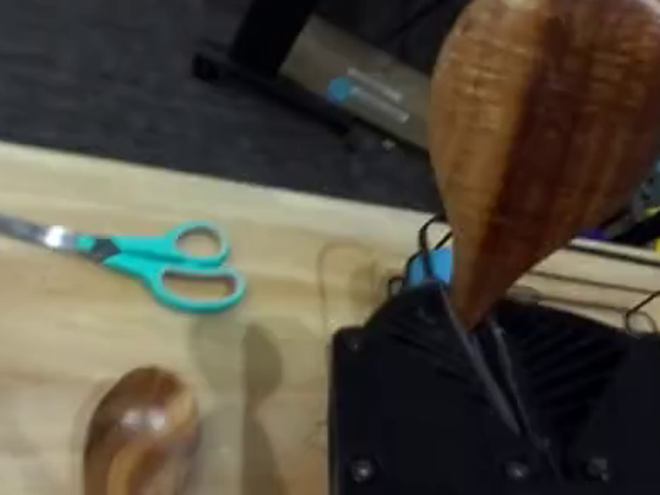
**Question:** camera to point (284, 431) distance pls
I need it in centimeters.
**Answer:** about 45.1 centimeters

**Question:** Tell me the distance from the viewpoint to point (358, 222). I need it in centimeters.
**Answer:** about 59.2 centimeters

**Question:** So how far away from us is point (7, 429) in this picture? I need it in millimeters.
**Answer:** about 368 millimeters

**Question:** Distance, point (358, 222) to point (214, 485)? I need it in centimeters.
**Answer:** about 28.0 centimeters

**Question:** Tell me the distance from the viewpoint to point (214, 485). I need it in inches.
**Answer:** about 16.1 inches

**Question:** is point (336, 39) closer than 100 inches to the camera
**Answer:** yes

